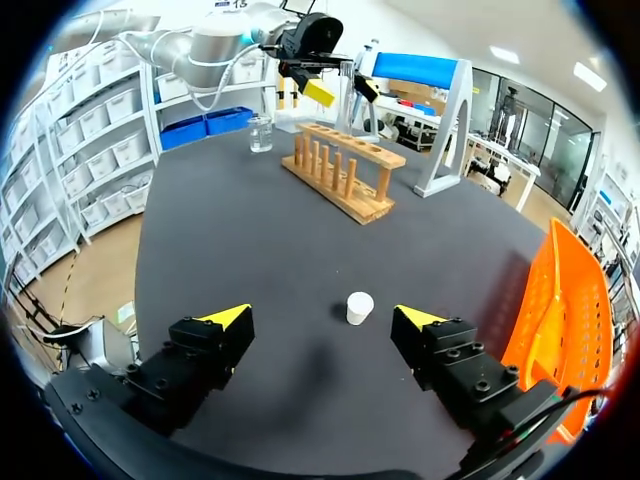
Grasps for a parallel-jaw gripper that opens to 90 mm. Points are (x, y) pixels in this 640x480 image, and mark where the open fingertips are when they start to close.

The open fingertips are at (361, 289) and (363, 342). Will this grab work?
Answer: Yes

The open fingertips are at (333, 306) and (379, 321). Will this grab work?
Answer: Yes

